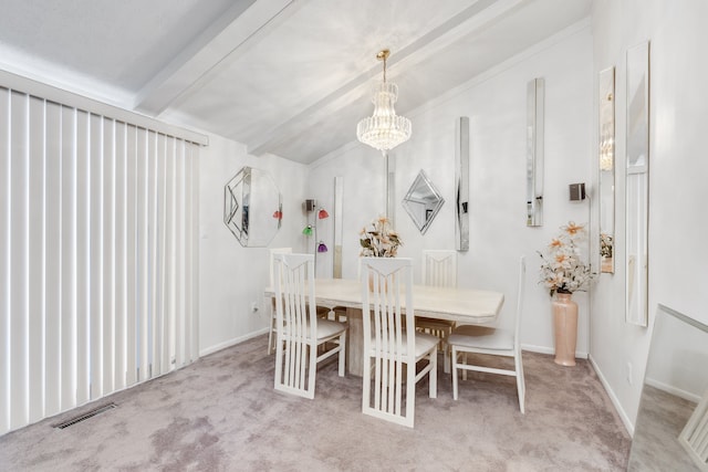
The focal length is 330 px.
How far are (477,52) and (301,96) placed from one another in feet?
6.01

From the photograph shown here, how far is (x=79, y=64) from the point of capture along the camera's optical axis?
215cm

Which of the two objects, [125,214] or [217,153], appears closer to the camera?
[125,214]

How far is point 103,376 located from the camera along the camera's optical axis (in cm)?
245

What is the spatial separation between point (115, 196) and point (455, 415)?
296 centimetres

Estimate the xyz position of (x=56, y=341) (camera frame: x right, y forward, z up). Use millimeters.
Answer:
(-1995, 2189, -706)

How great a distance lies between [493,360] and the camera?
3107mm

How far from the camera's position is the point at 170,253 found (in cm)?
297

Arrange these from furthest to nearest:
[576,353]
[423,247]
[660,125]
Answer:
[423,247] > [576,353] > [660,125]

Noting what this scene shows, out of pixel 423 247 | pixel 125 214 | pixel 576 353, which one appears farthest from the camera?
pixel 423 247

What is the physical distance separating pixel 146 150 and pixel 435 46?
2686mm

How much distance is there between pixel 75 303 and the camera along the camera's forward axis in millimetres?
2293

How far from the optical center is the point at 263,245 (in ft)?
13.4

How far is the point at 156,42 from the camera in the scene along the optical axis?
213cm

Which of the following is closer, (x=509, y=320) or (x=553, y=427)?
(x=553, y=427)

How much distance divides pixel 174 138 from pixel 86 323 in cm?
166

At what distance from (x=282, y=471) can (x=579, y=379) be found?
2.50 meters

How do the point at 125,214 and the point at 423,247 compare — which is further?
the point at 423,247

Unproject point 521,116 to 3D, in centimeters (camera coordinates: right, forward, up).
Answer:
(180, 351, 129)

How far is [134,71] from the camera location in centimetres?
234

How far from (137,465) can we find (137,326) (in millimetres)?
1296

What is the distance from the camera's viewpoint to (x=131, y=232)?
2.63 m

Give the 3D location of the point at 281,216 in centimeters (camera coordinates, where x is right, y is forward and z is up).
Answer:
(-98, 440, 27)
